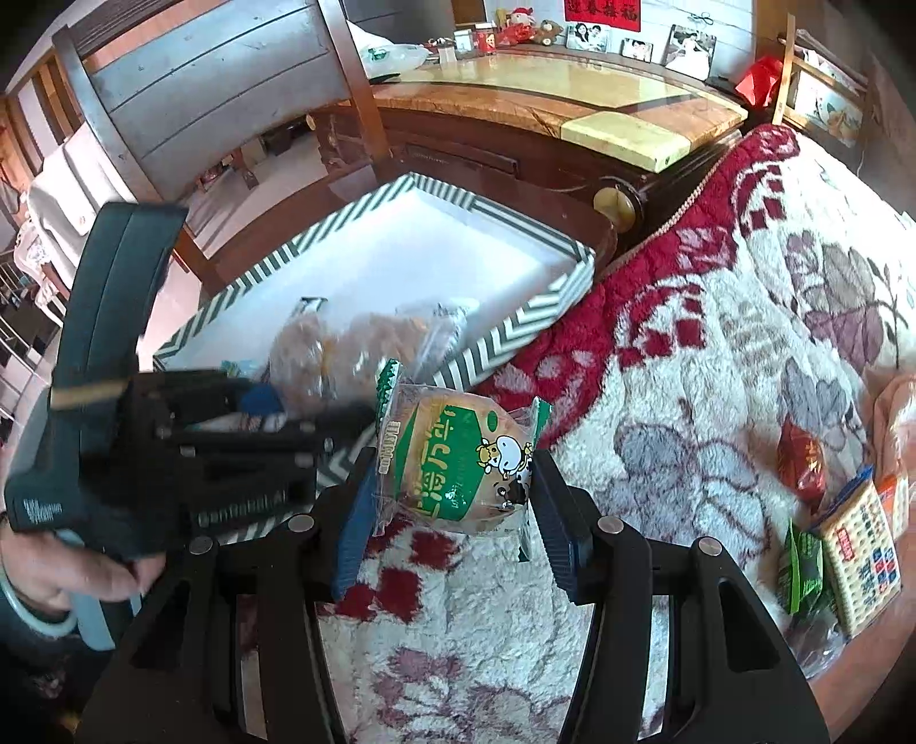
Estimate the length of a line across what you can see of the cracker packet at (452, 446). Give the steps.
Real size ≈ 4.6 cm
Opposite edges: (434, 526), (465, 393)
Size in pixels = √((465 − 434)² + (526 − 393)²) = 137 px
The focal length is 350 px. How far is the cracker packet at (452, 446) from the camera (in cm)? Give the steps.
Distance = focal length × real size / size in pixels = 350 × 4.6 / 137 = 11.8 cm
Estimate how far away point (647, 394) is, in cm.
20.8
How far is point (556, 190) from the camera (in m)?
0.564
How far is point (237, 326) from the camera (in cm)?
29.1
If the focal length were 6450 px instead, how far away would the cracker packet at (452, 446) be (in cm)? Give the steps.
Distance = focal length × real size / size in pixels = 6450 × 4.6 / 137 = 216.6 cm
